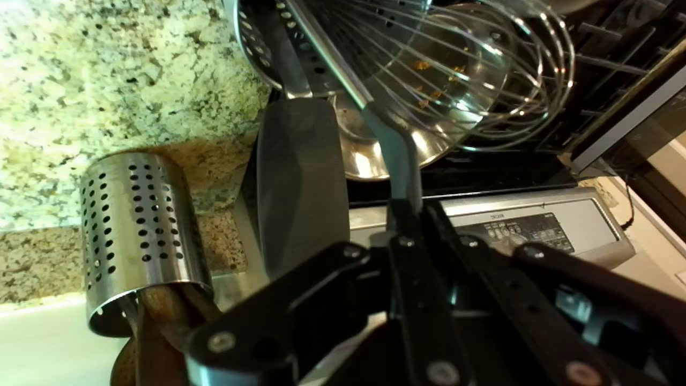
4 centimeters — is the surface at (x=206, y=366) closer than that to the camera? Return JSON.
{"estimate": false}
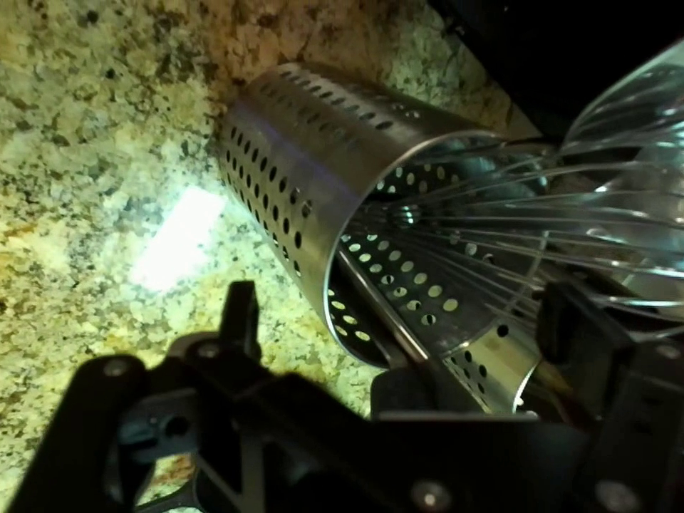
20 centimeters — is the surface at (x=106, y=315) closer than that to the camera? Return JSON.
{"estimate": false}
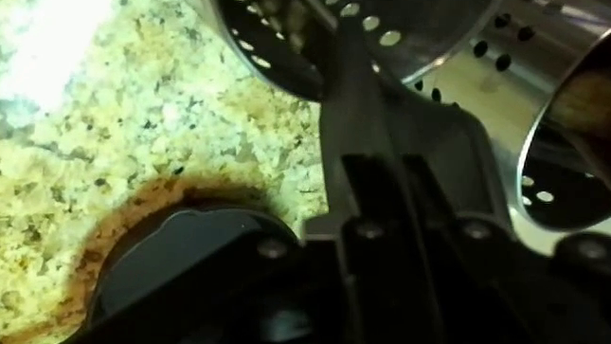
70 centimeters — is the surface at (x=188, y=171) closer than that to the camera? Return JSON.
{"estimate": true}
